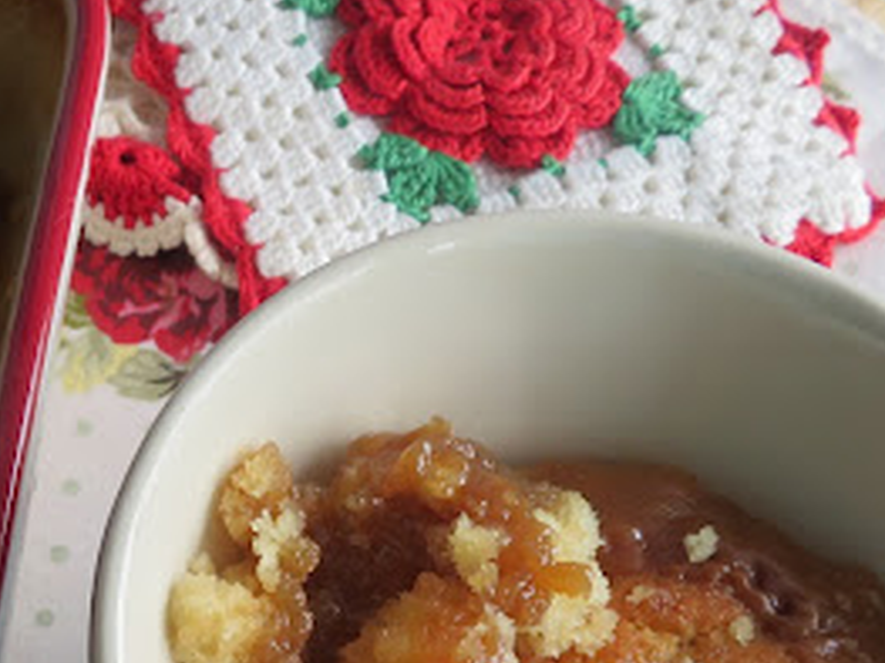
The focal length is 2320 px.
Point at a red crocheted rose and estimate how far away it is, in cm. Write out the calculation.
Location: (479, 52)
Endpoints: (338, 15), (627, 85)
Apparent size = √((627 − 338)² + (85 − 15)²) = 297 px
True size ≈ 4.9 cm
Depth = focal length × true size ÷ apparent size = 2320 × 4.9 ÷ 297 = 38.3 cm
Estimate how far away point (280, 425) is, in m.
0.274
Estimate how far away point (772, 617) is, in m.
0.274
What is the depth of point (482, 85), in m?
0.379
